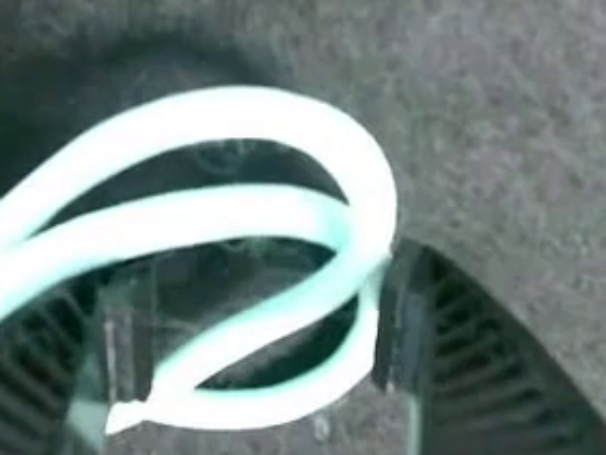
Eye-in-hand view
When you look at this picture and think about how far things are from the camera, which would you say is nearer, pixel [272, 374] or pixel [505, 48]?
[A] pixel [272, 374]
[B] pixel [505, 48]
[B]

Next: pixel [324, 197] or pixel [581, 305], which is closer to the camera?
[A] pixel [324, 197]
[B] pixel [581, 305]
[A]

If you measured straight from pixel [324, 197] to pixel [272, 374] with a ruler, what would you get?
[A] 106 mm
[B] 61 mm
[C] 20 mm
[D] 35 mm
[D]

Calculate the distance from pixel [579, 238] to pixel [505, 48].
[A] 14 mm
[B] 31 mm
[B]

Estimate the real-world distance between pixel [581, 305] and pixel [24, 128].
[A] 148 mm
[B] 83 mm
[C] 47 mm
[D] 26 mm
[B]

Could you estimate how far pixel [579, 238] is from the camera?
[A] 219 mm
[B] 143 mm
[B]

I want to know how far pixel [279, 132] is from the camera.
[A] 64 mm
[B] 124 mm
[B]

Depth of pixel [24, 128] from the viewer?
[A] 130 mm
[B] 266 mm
[A]

